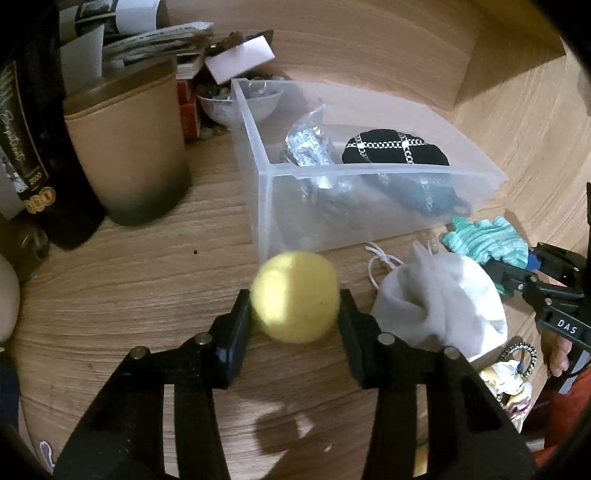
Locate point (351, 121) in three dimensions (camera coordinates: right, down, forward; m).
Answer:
(0.067, -0.141, 0.240)

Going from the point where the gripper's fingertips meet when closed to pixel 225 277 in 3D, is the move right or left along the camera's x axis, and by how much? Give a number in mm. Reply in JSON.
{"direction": "left", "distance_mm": 43}

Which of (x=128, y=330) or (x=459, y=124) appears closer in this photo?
(x=128, y=330)

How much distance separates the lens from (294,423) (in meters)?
0.089

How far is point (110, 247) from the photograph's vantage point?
0.134 m

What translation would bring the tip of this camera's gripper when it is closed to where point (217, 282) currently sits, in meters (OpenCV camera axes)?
(-0.048, -0.008, 0.003)

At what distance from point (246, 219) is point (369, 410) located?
153 mm

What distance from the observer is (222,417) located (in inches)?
3.36

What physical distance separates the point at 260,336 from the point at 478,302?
0.119 meters

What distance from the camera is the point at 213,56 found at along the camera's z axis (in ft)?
0.560

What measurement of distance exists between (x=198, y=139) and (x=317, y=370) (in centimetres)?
25.5

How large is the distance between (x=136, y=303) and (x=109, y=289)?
28mm

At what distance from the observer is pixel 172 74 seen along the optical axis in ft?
0.320

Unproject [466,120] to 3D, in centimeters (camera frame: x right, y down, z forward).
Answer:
(37.5, -26.1, 33.9)

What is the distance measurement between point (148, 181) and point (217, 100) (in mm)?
125

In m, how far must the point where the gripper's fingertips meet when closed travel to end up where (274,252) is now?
0.030

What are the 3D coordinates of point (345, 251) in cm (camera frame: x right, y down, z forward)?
(3.6, 0.8, 16.1)

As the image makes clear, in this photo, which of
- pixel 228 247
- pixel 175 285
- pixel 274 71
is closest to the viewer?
pixel 175 285

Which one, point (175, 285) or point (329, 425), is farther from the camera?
point (175, 285)

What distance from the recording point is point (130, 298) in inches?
4.52

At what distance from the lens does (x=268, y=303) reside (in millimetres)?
98

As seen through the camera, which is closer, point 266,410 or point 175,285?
point 266,410

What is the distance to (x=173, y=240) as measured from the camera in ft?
0.482

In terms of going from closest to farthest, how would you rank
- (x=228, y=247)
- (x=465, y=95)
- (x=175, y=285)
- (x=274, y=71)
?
(x=175, y=285), (x=228, y=247), (x=274, y=71), (x=465, y=95)

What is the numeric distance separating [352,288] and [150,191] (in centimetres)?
15.3

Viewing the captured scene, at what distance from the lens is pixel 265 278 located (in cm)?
10.3

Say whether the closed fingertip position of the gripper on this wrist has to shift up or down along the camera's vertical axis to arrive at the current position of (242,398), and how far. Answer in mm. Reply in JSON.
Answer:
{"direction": "down", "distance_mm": 47}
